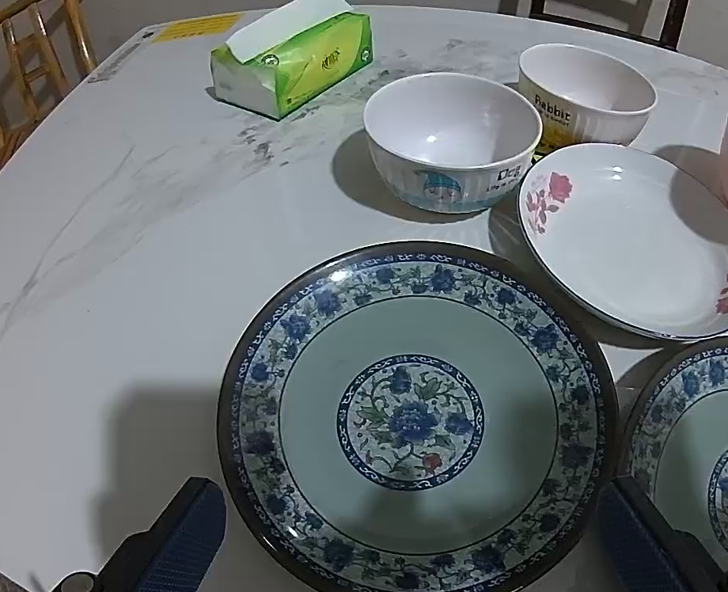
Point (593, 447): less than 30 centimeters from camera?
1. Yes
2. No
1
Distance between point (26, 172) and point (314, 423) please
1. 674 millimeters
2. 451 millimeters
2
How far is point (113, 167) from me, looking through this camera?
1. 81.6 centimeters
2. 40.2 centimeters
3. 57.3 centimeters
2
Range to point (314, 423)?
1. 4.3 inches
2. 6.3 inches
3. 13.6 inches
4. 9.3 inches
4
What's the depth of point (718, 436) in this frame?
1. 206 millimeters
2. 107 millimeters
1
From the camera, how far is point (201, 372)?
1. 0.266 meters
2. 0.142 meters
1
